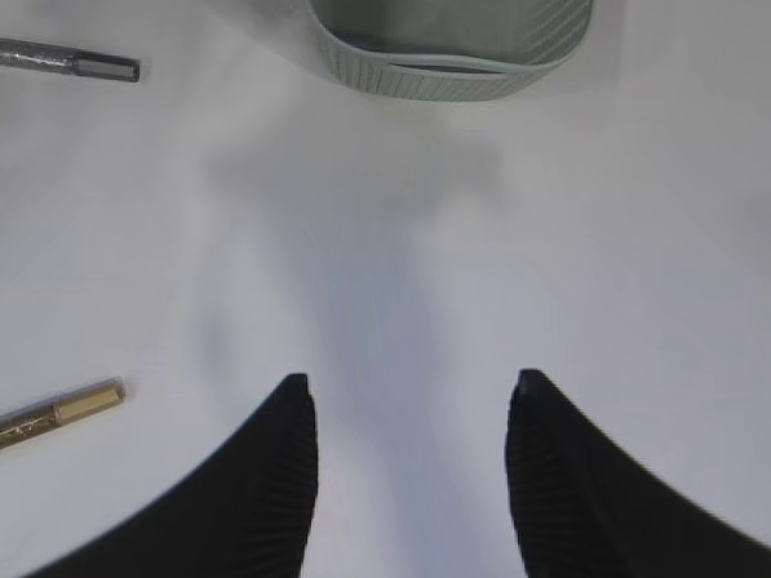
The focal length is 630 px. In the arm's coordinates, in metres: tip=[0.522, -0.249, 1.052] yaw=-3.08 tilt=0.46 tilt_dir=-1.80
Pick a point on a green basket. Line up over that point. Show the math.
Green basket: at (444, 74)
Where the gripper would land: (341, 305)
Error right in the image ≈ 0.051 m
Error up in the image ≈ 0.121 m
Image right, in the arm's axes = (cos(yaw), sin(yaw)) = (cos(-3.08), sin(-3.08)) = (-0.998, -0.062)
Image up, in the arm's axes = (-sin(yaw), cos(yaw)) = (0.062, -0.998)
Move = error right * image right + error up * image up = 0.051 * (-0.998, -0.062) + 0.121 * (0.062, -0.998) = (-0.043, -0.124) m
Goal = tip + move = (0.522, -0.249) + (-0.043, -0.124) = (0.479, -0.373) m
Length of the move = sqrt((-0.043)^2 + (-0.124)^2) = 0.131 m
Lined up to begin with (within 0.02 m)? 0.131 >= 0.02, so no
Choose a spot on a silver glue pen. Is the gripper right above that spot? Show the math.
Silver glue pen: at (70, 61)
Where the gripper would land: (341, 305)
Error right in the image ≈ -0.151 m
Error up in the image ≈ 0.142 m
Image right, in the arm's axes = (cos(yaw), sin(yaw)) = (cos(-3.08), sin(-3.08)) = (-0.998, -0.062)
Image up, in the arm's axes = (-sin(yaw), cos(yaw)) = (0.062, -0.998)
Move = error right * image right + error up * image up = -0.151 * (-0.998, -0.062) + 0.142 * (0.062, -0.998) = (0.160, -0.132) m
Goal = tip + move = (0.522, -0.249) + (0.160, -0.132) = (0.682, -0.381) m
Length of the move = sqrt(0.160^2 + (-0.132)^2) = 0.207 m
Lined up (within 0.02 m)? 0.207 >= 0.02, so no
